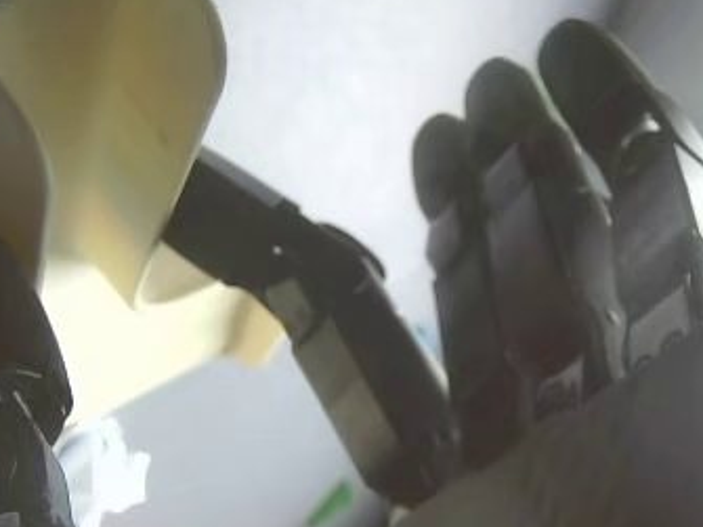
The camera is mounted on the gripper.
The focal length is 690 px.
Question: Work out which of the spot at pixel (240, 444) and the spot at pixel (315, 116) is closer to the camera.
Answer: The spot at pixel (315, 116).

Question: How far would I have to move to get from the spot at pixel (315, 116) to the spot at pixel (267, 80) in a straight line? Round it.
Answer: Around 3 centimetres.

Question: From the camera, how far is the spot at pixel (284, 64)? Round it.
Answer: Around 22 centimetres.

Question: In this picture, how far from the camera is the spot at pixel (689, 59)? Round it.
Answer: Around 34 centimetres.

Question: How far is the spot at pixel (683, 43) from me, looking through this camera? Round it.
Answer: Around 34 centimetres.

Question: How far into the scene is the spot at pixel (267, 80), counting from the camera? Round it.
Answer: Around 22 centimetres.

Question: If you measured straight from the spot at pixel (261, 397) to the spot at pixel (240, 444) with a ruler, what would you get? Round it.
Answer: Around 4 centimetres.

